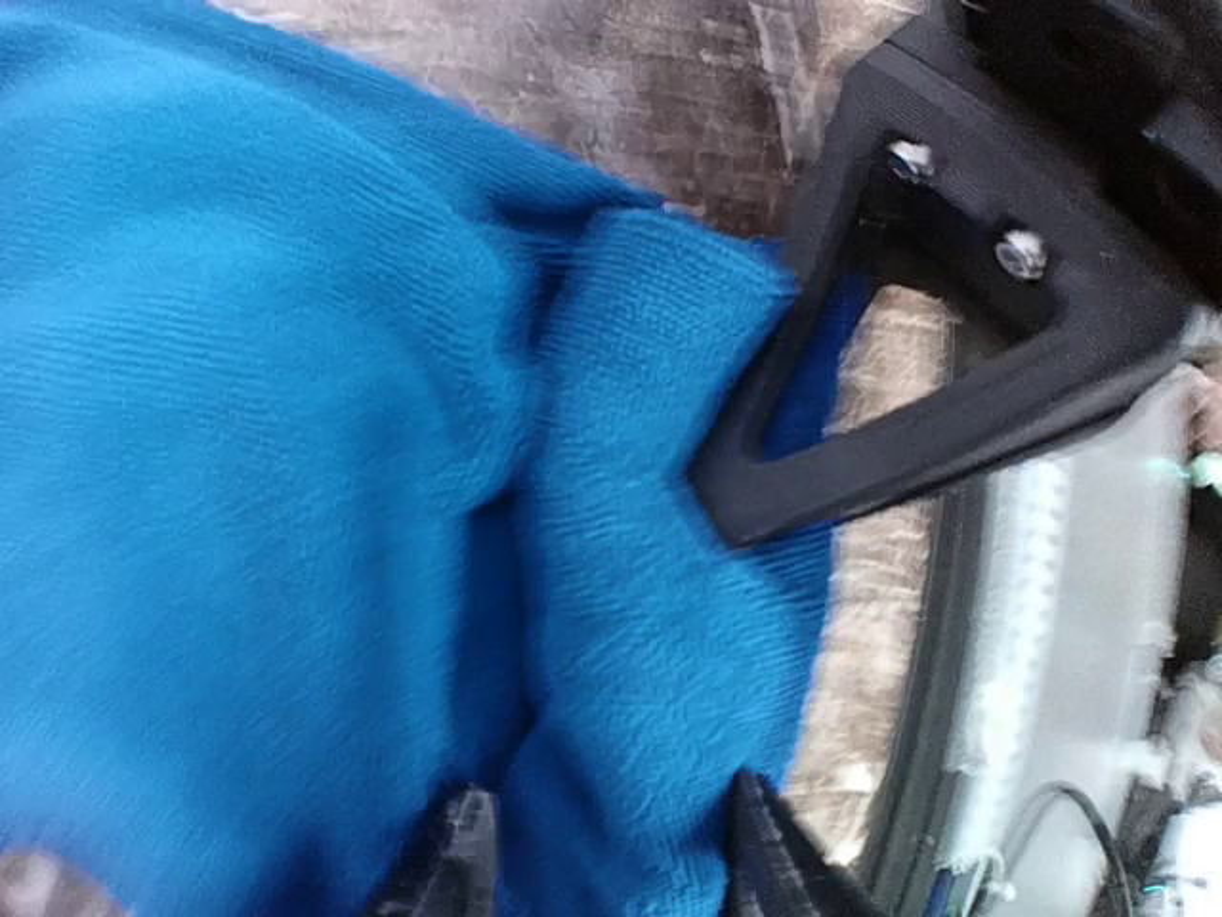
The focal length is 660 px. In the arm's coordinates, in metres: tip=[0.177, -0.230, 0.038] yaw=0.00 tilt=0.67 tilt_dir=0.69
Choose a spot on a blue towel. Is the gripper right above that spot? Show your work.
Blue towel: at (367, 377)
Spot straight below the gripper: (611, 808)
Gap right in the picture: about -0.030 m
Gap up in the picture: about 0.066 m
Picture right, in the arm's axes = (cos(yaw), sin(yaw)) = (cos(0.00), sin(0.00)) = (1.000, 0.000)
Picture up, in the arm's axes = (-sin(yaw), cos(yaw)) = (0.000, 1.000)
Move = gap right * picture right + gap up * picture up = -0.030 * (1.000, 0.000) + 0.066 * (0.000, 1.000) = (-0.030, 0.066) m
Goal = tip + move = (0.177, -0.230) + (-0.030, 0.066) = (0.147, -0.164) m
Distance to move = sqrt((-0.030)^2 + 0.066^2) = 0.072 m
Lined up (within 0.02 m)? 0.072 >= 0.02, so no
